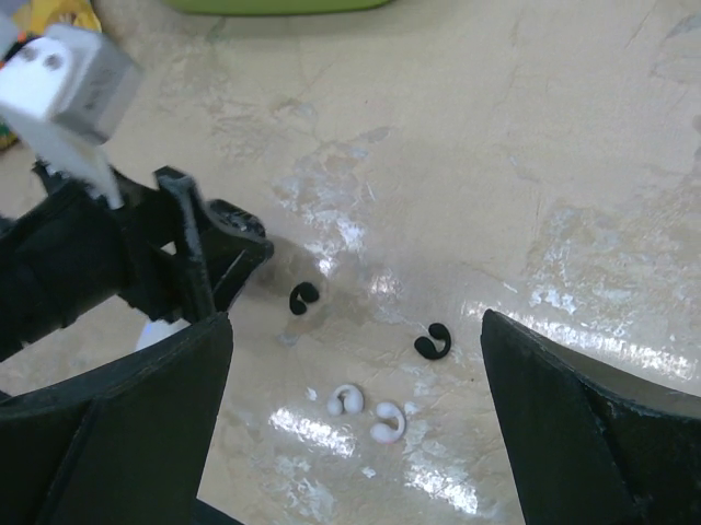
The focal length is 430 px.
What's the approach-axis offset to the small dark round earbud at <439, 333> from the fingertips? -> About 8 cm along the axis.
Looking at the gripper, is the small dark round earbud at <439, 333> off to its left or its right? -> Going by the photo, right.
